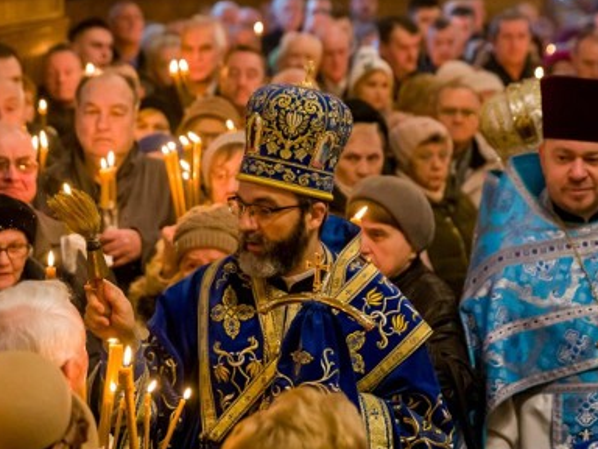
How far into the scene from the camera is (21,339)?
4123mm

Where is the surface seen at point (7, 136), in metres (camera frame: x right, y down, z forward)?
(-1.04, -0.31, 6.60)

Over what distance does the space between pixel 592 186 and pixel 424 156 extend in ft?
8.19

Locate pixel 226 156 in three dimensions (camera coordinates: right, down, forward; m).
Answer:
(-0.27, -0.26, 6.99)

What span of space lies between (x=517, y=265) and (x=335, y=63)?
290 inches

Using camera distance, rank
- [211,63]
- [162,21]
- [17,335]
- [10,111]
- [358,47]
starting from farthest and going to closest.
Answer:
1. [162,21]
2. [358,47]
3. [211,63]
4. [10,111]
5. [17,335]

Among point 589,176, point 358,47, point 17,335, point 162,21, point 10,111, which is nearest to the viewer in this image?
point 17,335

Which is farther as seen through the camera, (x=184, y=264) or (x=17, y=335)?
(x=184, y=264)

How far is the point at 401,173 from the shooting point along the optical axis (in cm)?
781

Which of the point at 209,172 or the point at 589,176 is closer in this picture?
the point at 589,176

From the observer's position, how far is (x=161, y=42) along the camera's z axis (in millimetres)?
12724

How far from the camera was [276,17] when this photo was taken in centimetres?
1665

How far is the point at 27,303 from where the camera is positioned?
424 centimetres

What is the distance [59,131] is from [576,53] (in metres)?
3.35

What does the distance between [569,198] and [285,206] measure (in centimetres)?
110

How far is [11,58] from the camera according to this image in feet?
31.5

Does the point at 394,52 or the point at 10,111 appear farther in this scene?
the point at 394,52

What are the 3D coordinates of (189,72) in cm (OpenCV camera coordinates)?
(-67, -93, 1131)

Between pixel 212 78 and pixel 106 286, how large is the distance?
7.06m

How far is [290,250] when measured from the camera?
4.39m

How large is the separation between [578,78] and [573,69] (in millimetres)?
6902

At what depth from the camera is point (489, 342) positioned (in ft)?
16.9

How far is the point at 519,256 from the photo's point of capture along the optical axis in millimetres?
5202
